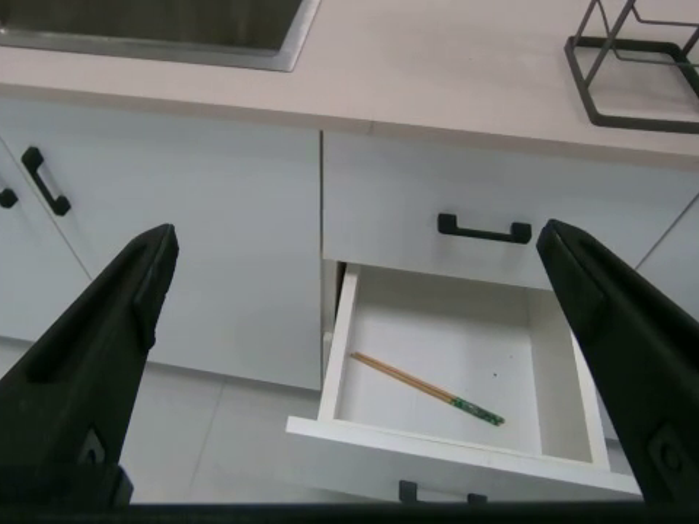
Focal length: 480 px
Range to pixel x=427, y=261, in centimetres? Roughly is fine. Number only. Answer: 61
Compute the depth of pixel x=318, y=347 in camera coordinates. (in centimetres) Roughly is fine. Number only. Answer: 81
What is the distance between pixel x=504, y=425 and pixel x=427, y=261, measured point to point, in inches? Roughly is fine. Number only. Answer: 11
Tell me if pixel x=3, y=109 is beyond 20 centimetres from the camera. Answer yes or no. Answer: yes
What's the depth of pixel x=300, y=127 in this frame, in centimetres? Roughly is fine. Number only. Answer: 45
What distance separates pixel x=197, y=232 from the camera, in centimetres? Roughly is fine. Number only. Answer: 62
